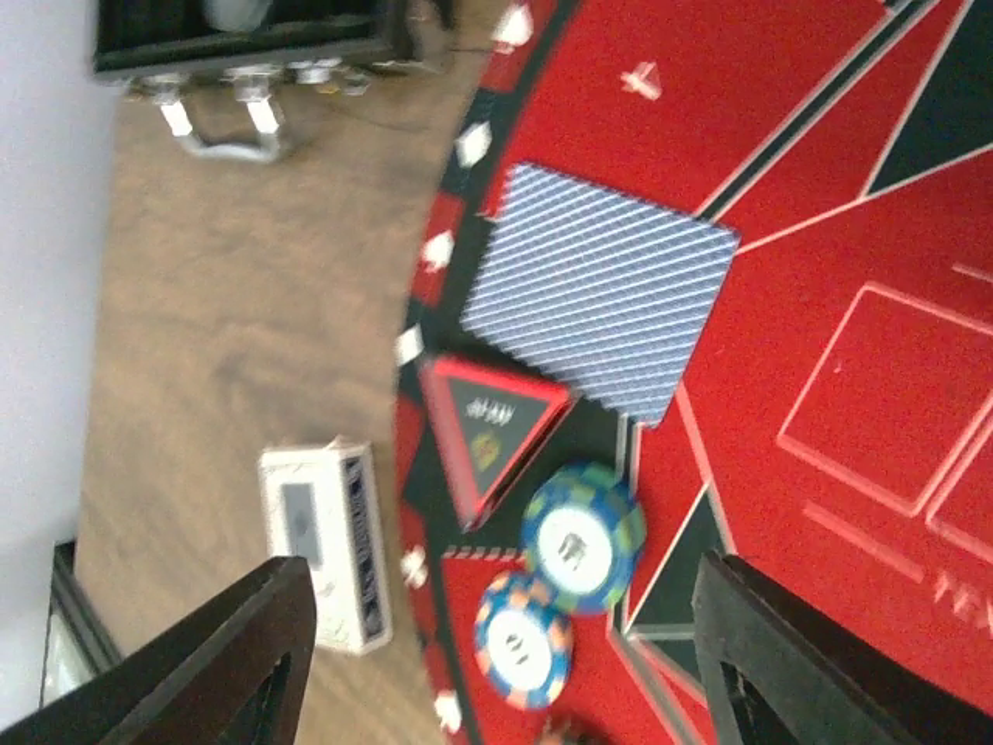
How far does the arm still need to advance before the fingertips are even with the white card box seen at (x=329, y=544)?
Roughly 0.138 metres ahead of the tips.
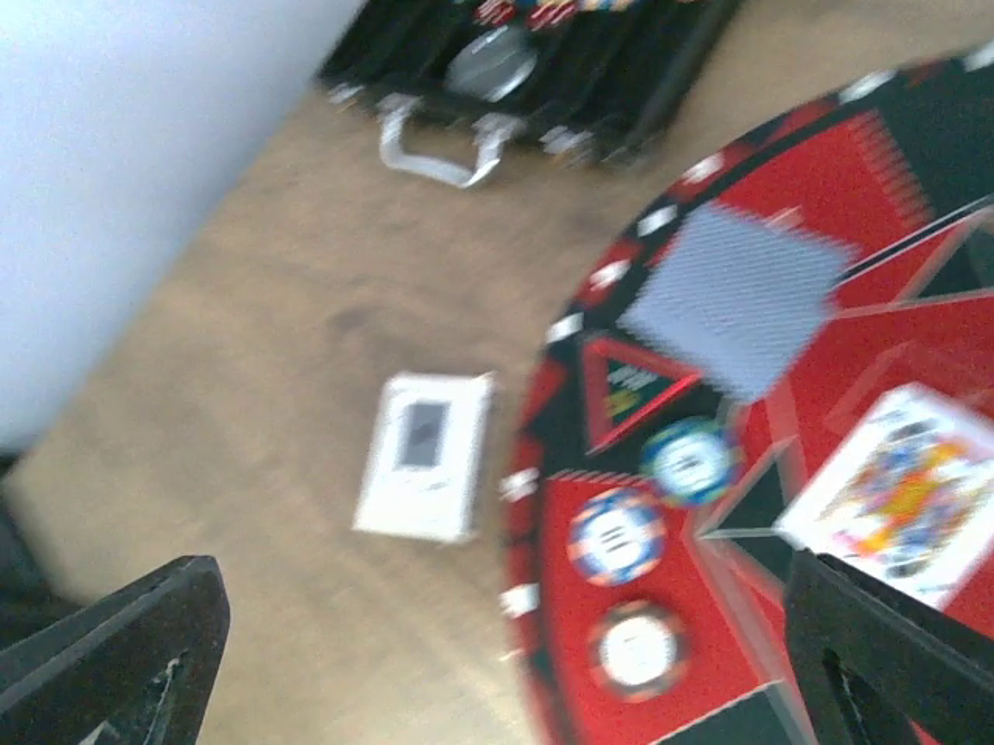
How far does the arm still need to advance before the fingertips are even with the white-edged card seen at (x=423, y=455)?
Roughly 0.218 metres ahead of the tips.
